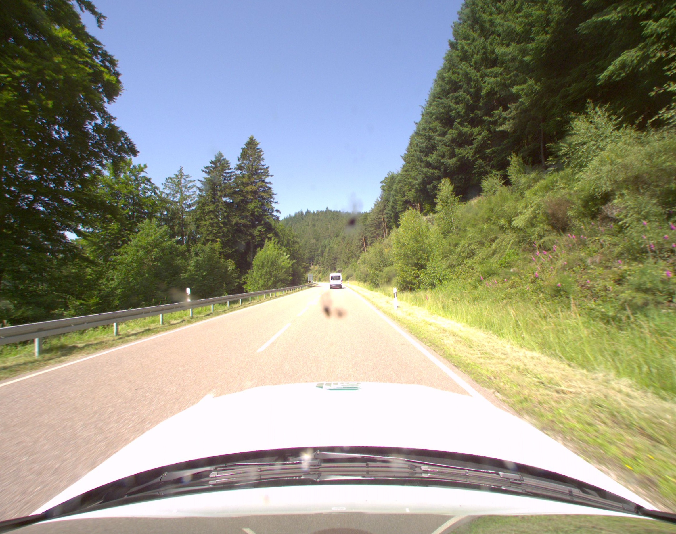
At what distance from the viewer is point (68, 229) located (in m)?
16.0

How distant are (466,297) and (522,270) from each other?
2.62 m

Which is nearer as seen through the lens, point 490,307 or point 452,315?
point 490,307

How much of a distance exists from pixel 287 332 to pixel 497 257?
11.9m

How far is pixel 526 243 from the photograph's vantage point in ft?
43.4

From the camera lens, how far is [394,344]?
6.49 metres

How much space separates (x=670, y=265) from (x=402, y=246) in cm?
1531

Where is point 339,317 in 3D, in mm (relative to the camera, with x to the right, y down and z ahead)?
(37, 2025, 11272)

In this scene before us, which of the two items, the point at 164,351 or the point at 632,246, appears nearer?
the point at 164,351

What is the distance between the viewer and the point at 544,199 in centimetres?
1223

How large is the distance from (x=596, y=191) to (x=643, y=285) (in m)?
5.73

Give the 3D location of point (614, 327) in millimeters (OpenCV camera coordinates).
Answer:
(5413, 1174, 5488)

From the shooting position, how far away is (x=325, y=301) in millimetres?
19028

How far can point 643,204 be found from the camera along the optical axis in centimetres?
772

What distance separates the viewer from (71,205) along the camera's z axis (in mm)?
17104

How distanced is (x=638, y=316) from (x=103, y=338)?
12381 millimetres

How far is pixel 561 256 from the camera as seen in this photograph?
9.25 m

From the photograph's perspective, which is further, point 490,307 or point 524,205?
point 524,205

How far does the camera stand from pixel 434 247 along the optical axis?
2065cm

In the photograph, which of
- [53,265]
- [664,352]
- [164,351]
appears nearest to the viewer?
[664,352]

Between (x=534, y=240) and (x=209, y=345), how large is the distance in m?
14.4

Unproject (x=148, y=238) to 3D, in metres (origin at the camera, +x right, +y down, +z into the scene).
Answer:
(-24.43, -3.64, 35.70)

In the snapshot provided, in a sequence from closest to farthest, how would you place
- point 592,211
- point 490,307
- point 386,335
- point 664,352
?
point 664,352, point 386,335, point 490,307, point 592,211
